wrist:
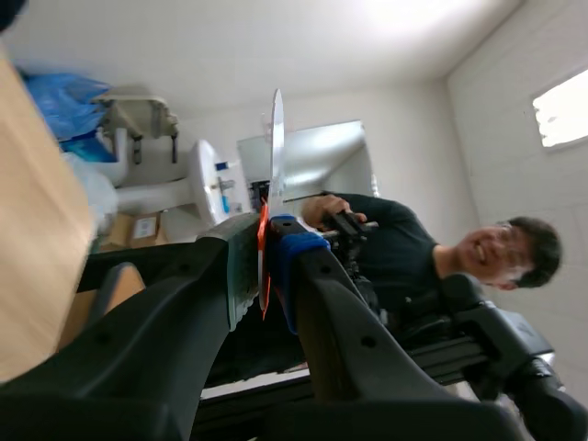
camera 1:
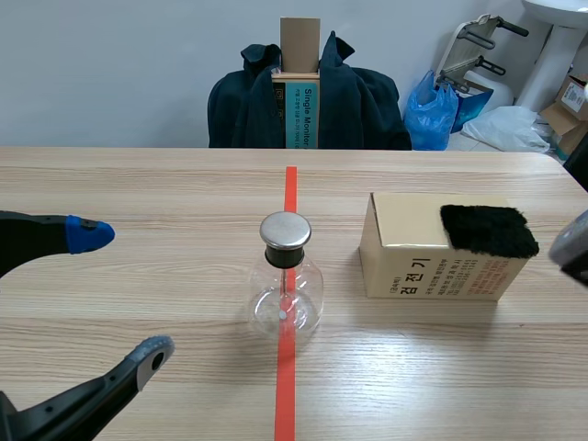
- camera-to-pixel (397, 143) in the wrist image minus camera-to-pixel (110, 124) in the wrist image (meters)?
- 0.4 m
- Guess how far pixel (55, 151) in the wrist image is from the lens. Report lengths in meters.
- 0.5 m
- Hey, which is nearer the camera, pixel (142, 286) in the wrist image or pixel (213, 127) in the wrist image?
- pixel (142, 286) in the wrist image
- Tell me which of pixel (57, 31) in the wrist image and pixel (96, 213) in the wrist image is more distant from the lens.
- pixel (96, 213) in the wrist image
